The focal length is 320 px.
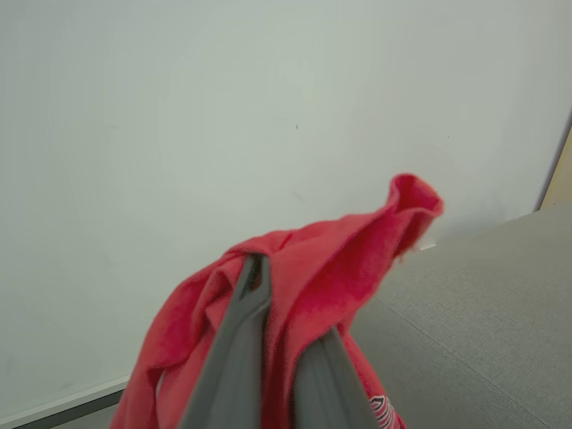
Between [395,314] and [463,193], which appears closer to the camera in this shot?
[395,314]

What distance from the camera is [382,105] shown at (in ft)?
2.666

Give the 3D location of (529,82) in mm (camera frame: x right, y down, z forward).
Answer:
(849, -463, 1135)

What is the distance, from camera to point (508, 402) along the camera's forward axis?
1.378 ft

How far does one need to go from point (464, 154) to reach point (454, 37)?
37.9 centimetres

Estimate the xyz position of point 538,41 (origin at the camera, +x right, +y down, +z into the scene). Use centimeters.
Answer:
(84.0, -57.6, 107.8)

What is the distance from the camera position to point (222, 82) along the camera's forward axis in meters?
0.587

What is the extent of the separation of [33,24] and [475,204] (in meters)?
1.384

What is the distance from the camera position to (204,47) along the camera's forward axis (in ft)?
1.803

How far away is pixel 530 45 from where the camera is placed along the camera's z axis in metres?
1.062

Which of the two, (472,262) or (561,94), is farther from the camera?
(561,94)

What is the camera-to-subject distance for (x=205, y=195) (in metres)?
0.644

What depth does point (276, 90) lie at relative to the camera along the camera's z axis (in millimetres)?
649

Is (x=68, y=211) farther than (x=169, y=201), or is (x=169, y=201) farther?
(x=169, y=201)

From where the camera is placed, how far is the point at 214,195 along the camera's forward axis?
654 millimetres

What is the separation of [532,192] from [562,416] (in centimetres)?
140.9

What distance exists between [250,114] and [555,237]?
0.772 metres

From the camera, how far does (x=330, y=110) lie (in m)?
0.736

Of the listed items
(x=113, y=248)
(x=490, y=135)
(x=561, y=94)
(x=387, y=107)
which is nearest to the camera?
(x=113, y=248)

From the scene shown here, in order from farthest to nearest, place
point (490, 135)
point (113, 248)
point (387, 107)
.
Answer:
point (490, 135) → point (387, 107) → point (113, 248)

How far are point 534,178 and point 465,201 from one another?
1.725 ft

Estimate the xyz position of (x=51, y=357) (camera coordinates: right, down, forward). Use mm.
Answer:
(-465, 284, 579)

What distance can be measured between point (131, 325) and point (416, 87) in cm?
90.7
